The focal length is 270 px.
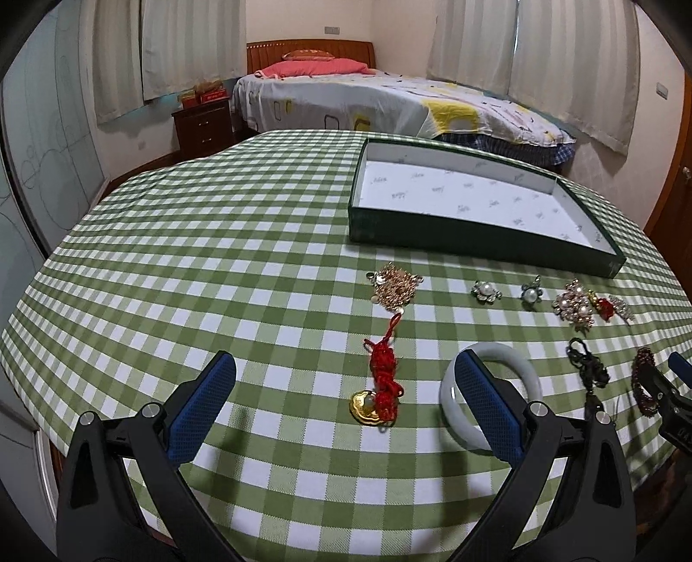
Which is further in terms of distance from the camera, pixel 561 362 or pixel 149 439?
pixel 561 362

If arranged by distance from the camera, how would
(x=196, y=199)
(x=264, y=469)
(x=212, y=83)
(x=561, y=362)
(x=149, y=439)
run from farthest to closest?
(x=212, y=83), (x=196, y=199), (x=561, y=362), (x=264, y=469), (x=149, y=439)

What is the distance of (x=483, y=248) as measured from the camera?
21.2 centimetres

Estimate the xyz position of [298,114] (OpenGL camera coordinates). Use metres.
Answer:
(-0.214, 0.736, -1.021)

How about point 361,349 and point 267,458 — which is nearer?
point 267,458

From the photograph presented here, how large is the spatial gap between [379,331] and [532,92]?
200.2 cm

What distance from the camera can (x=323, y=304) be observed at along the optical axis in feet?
0.597

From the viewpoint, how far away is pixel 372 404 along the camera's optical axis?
128mm

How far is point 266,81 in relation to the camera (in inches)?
53.07

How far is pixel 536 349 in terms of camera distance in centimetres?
15.3

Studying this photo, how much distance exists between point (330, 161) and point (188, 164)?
0.260m

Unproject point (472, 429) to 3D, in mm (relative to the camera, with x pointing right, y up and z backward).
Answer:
(67, -80, -113)

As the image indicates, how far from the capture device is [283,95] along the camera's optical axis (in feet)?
3.543

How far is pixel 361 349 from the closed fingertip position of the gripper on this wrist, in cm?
3.0

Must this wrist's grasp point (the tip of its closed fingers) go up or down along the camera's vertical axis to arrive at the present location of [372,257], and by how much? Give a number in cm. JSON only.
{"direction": "up", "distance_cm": 5.2}

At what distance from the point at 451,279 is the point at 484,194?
7.39 inches

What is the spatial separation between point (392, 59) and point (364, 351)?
3.000m

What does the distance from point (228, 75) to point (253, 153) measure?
6.878ft

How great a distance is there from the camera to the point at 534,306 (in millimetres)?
181

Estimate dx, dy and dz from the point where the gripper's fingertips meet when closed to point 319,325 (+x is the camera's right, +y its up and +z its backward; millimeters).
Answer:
(-17, 5, -40)

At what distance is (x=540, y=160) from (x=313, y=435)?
149.8 centimetres

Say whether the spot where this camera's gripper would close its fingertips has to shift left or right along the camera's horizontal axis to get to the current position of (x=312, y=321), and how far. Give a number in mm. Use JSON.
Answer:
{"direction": "left", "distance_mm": 22}

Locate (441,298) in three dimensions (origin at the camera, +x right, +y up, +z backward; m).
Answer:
(0.070, -0.014, -0.187)

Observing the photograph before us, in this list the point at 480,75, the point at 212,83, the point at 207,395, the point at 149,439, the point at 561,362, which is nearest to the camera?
the point at 149,439

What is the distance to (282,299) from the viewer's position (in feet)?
0.607

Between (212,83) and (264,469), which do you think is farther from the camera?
(212,83)

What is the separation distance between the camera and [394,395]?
0.129 metres
